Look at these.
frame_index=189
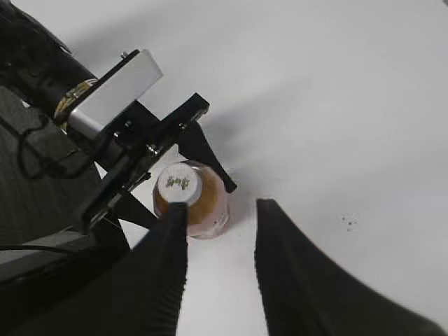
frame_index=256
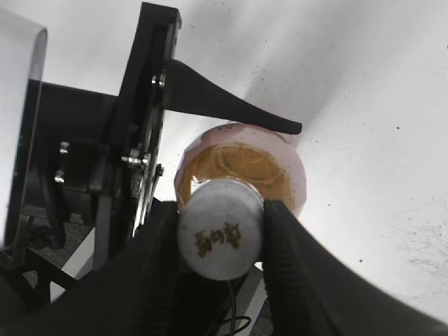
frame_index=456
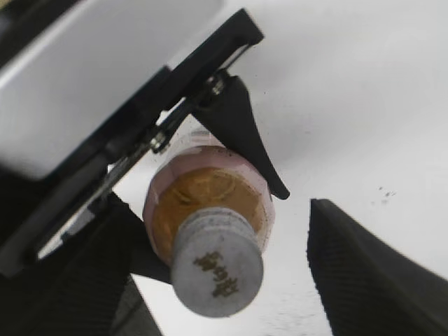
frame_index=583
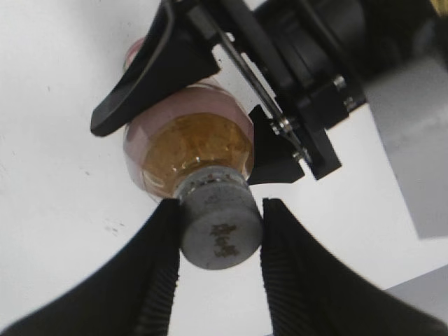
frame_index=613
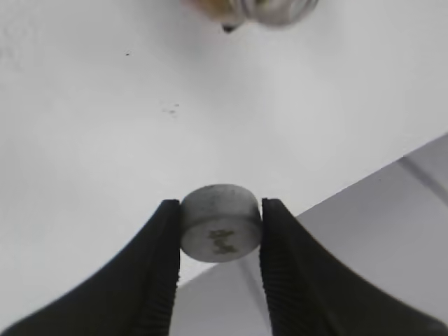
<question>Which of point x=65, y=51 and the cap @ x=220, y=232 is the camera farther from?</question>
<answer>point x=65, y=51</answer>
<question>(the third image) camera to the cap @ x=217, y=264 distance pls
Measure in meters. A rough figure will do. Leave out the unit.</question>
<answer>0.10</answer>
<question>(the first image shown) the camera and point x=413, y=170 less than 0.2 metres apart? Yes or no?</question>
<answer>no</answer>
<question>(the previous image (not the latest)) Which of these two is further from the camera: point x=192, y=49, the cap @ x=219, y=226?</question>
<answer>point x=192, y=49</answer>
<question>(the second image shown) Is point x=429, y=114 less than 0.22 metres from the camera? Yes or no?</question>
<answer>no</answer>
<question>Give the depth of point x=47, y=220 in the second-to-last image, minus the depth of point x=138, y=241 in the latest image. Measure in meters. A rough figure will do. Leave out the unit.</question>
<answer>0.24</answer>
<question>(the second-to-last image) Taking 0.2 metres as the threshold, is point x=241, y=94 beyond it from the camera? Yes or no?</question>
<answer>yes</answer>
